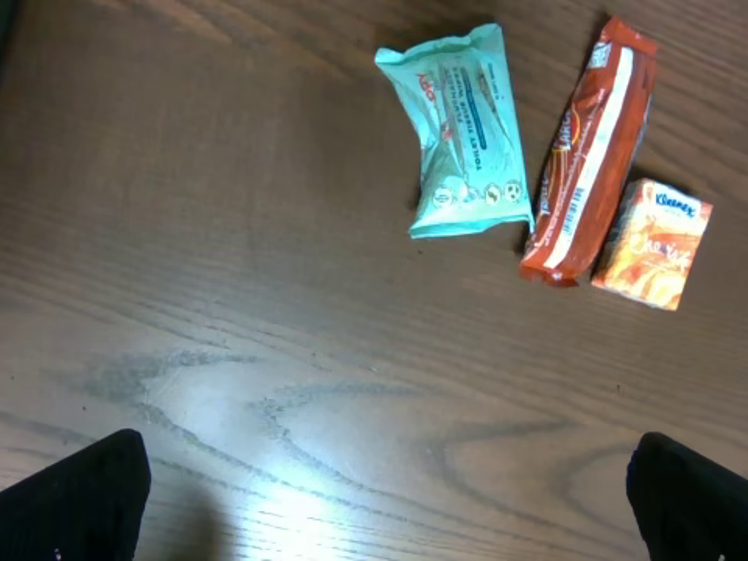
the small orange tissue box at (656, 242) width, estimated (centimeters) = 5.6
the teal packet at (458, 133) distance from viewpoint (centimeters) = 28.6
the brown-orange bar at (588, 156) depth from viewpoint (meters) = 0.311
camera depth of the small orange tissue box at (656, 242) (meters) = 0.320
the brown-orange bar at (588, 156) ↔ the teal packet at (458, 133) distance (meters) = 0.087
